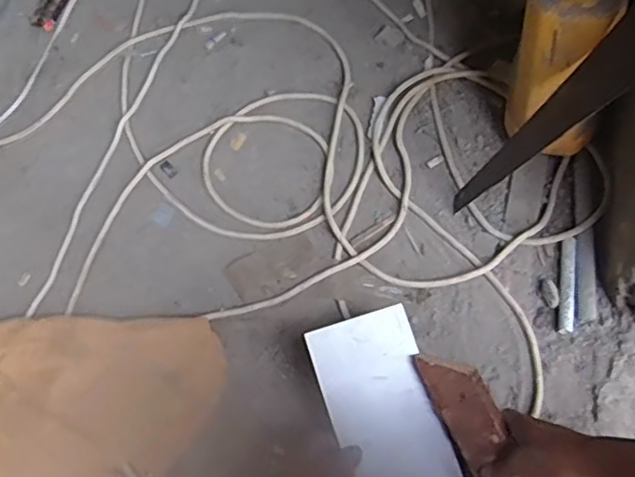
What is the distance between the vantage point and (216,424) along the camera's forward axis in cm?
75.3

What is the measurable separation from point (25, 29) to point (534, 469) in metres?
0.980

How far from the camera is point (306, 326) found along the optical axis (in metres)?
0.821

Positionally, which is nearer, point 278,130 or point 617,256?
point 617,256

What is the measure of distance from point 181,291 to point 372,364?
0.916 feet

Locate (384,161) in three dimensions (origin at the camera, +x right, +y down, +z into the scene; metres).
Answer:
(0.094, -0.109, 0.887)

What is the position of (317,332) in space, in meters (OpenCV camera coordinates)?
(0.001, 0.108, 0.721)

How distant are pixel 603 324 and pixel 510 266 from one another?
13.2 centimetres

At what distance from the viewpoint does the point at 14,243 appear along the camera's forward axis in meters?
0.878

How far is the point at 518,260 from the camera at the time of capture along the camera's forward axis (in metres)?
0.829

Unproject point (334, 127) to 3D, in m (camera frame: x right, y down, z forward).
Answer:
(0.025, -0.162, 0.915)

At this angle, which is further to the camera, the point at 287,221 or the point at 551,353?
the point at 287,221

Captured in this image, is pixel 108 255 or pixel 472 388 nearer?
pixel 472 388

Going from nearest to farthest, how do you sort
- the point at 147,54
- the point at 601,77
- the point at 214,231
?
1. the point at 601,77
2. the point at 214,231
3. the point at 147,54

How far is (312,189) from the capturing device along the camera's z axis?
883 millimetres

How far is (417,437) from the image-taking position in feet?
2.359

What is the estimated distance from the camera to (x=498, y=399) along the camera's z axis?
77.6 centimetres

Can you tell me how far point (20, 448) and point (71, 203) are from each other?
33.4 centimetres

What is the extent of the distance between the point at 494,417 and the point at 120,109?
0.672 meters

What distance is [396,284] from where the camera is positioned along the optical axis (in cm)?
82.5

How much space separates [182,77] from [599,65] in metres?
0.578

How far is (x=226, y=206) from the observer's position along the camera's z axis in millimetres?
883

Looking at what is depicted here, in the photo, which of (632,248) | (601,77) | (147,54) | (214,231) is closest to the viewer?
(601,77)
